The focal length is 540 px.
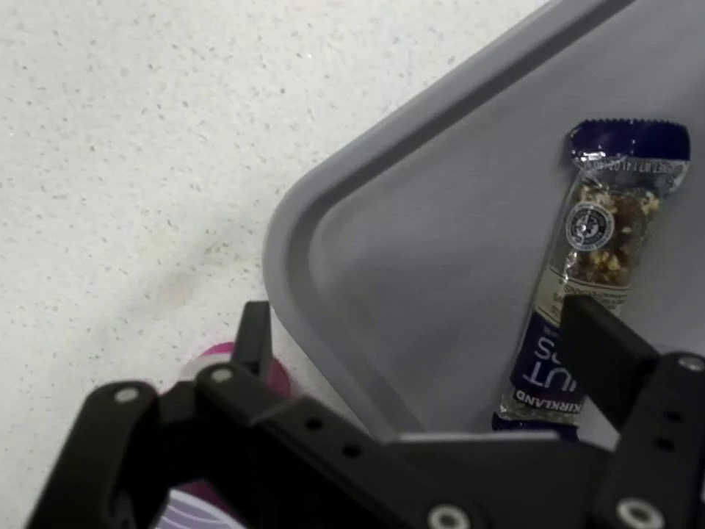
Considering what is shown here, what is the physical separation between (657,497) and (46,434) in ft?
1.151

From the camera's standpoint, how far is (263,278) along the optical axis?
25.3cm

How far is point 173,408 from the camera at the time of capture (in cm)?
11.0

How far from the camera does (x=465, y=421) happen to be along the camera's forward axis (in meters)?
0.296

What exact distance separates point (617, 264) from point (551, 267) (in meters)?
0.027

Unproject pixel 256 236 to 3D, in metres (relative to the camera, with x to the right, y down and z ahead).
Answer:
(-0.048, -0.014, 0.263)

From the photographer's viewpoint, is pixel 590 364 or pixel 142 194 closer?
pixel 590 364

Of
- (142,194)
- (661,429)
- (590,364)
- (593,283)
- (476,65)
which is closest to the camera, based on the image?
(661,429)

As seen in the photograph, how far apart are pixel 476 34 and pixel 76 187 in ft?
0.657

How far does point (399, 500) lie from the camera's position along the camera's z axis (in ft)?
0.240

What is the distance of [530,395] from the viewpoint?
26.4 cm

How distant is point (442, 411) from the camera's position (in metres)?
0.294

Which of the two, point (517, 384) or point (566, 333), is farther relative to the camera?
point (517, 384)

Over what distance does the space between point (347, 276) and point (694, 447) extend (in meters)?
0.190

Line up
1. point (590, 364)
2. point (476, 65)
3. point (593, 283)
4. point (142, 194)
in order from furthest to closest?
point (142, 194)
point (593, 283)
point (476, 65)
point (590, 364)

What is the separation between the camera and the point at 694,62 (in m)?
0.219

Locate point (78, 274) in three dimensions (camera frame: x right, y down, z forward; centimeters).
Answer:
(-14.8, 0.5, 27.9)

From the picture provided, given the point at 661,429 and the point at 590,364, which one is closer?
the point at 661,429

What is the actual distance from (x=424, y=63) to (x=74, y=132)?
0.545ft

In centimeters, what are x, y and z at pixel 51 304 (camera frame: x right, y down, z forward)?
(-16.8, 2.2, 28.8)

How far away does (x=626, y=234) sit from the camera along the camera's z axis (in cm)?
22.9

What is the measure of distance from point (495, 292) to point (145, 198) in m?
0.177

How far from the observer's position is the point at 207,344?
29.1 centimetres
